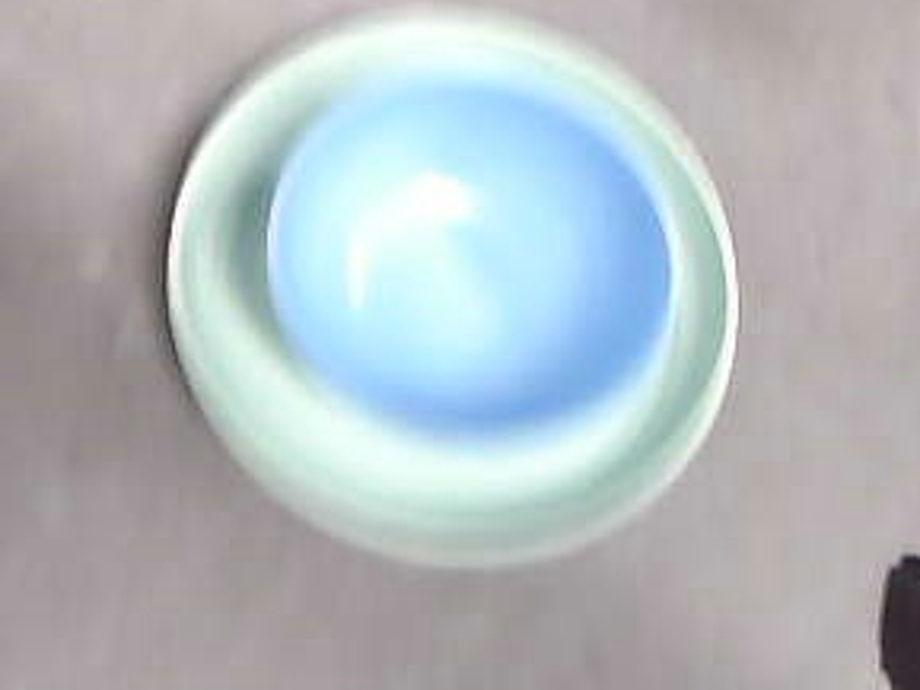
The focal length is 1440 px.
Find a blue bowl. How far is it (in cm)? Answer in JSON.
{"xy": [469, 249], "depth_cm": 52.8}
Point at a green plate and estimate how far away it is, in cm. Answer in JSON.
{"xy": [428, 497], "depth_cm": 48.9}
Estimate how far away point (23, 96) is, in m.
0.54
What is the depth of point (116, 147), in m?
0.53
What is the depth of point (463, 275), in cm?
52.4
